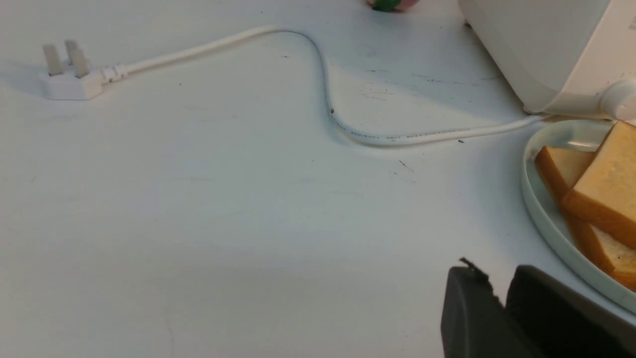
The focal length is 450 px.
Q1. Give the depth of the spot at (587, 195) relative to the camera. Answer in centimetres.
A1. Its depth is about 28 centimetres.

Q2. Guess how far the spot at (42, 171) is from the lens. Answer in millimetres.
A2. That's 264 millimetres.

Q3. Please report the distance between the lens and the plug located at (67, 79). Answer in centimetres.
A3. Approximately 31 centimetres.

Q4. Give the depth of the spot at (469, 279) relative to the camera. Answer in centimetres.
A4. Around 11 centimetres.

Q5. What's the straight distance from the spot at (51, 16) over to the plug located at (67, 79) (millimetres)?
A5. Approximately 126 millimetres.

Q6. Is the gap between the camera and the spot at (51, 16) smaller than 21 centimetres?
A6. no

